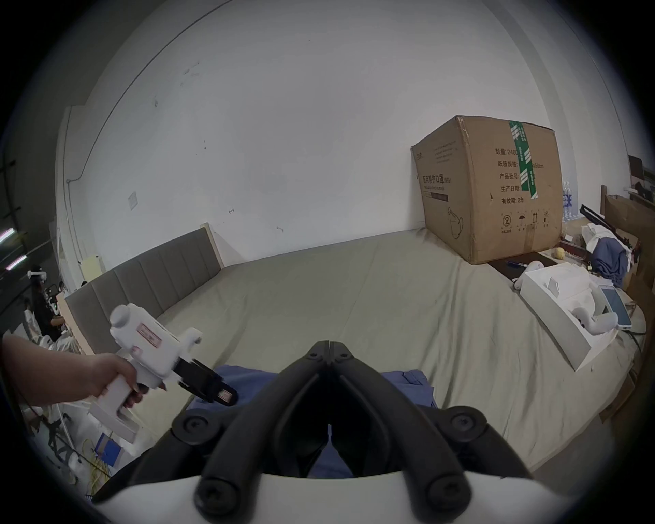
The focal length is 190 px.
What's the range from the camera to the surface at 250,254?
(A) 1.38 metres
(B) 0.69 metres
(A)
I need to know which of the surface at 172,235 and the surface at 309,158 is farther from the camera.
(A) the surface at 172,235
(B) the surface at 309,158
(A)
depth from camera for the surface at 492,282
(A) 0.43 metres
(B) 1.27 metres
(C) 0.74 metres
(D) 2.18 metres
(A)
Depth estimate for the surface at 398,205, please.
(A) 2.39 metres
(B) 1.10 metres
(B)
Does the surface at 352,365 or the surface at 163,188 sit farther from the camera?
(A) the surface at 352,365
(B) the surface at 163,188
(B)
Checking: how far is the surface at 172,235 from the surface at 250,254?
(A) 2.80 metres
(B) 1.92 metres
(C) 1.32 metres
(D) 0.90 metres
(D)
